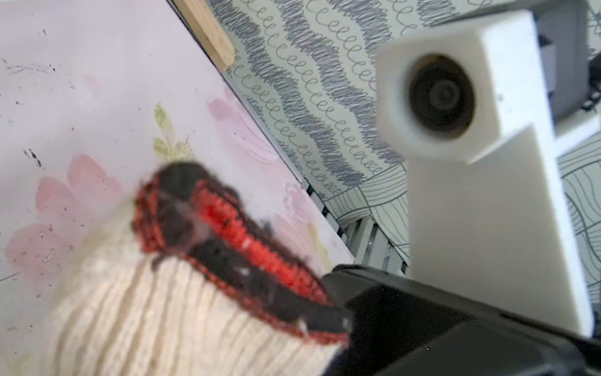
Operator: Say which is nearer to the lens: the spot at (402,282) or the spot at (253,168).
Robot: The spot at (402,282).
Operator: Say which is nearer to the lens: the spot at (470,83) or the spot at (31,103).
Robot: The spot at (470,83).
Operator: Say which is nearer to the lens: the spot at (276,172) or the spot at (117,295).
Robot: The spot at (117,295).
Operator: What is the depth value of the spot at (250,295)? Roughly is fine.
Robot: 8 cm.
